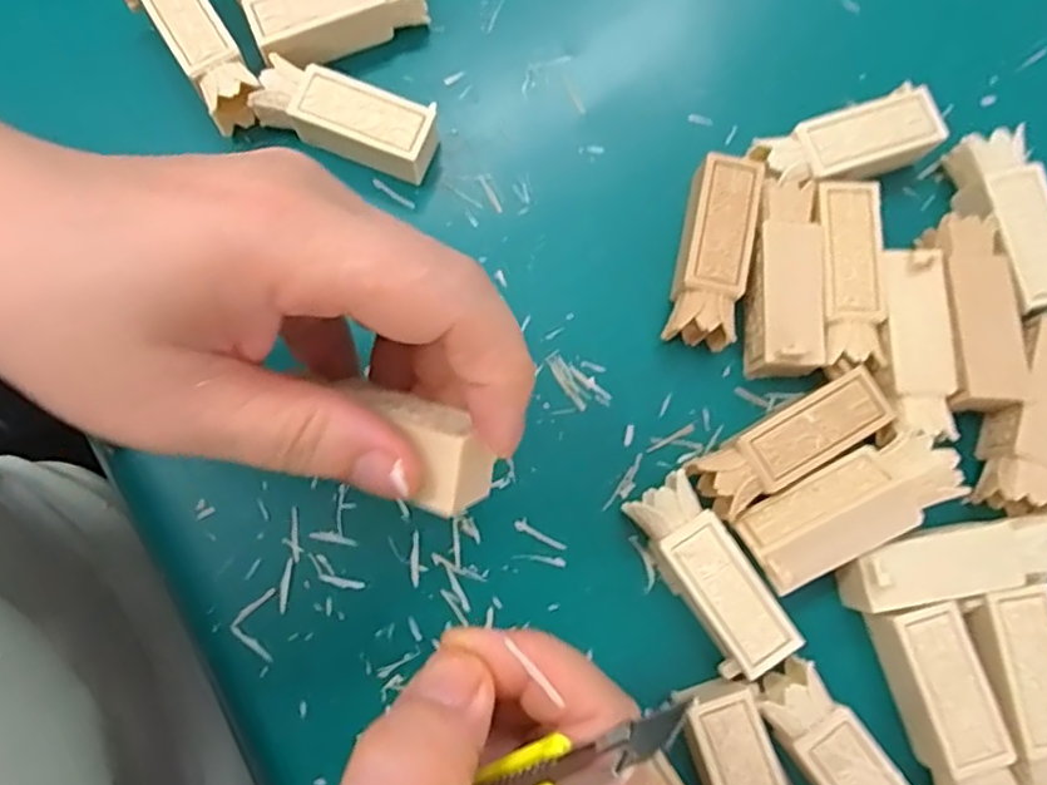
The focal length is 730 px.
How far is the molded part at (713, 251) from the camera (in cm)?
24.4
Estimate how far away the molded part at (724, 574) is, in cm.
22.5
